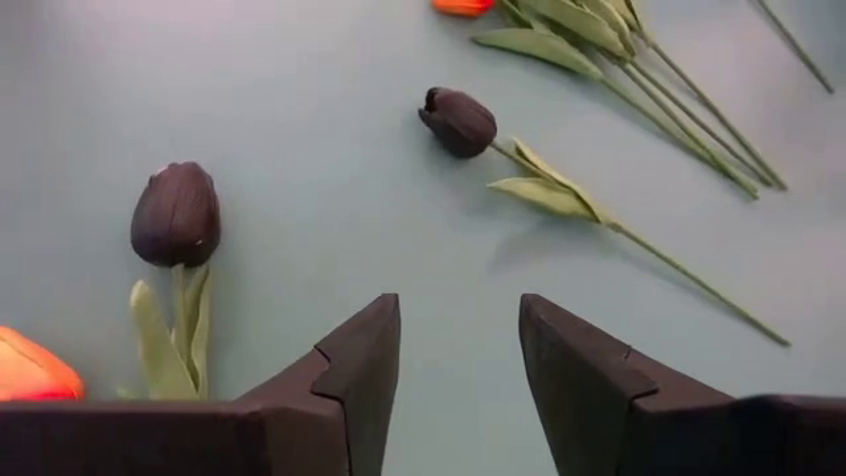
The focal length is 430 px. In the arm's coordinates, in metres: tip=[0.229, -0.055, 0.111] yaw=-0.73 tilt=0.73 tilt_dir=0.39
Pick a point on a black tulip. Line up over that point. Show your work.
Black tulip: pixel (177, 216)
Going straight down, the gripper lands at: (360, 343)
Offset right in the image ≈ -0.087 m
Offset up in the image ≈ 0.049 m
Image right, in the arm's axes = (cos(yaw), sin(yaw)) = (cos(-0.73), sin(-0.73)) = (0.745, -0.667)
Image up, in the arm's axes = (-sin(yaw), cos(yaw)) = (0.667, 0.745)
Move = offset right × image right + offset up × image up = -0.087 × (0.745, -0.667) + 0.049 × (0.667, 0.745) = (-0.032, 0.095) m
Target = tip + move = (0.229, -0.055) + (-0.032, 0.095) = (0.197, 0.040) m
Distance to move = √((-0.032)² + 0.095²) = 0.100 m
Lined up before the move (within 0.02 m)? 0.100 ≥ 0.02, so no
